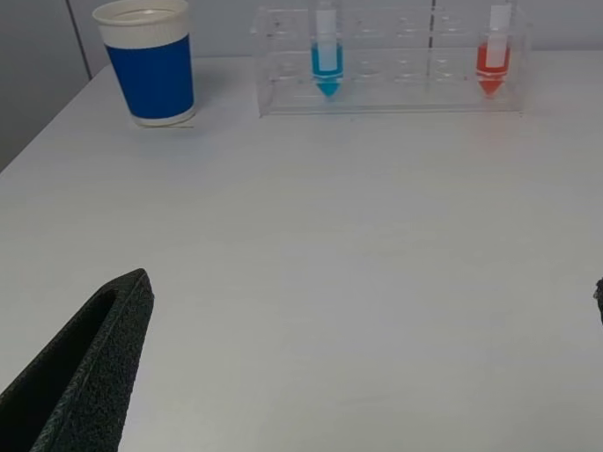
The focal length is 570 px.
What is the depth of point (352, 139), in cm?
47.8
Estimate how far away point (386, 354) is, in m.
0.29
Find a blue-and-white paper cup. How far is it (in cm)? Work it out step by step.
Position in the image: (143, 23)
Opposite edges: (113, 64), (190, 59)
Apparent size = sqrt((190 - 113)**2 + (64 - 59)**2) = 77 px
True size ~ 6.4 cm
Depth = focal length * true size / apparent size = 570 * 6.4 / 77 = 47.4 cm
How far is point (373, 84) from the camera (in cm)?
51.8
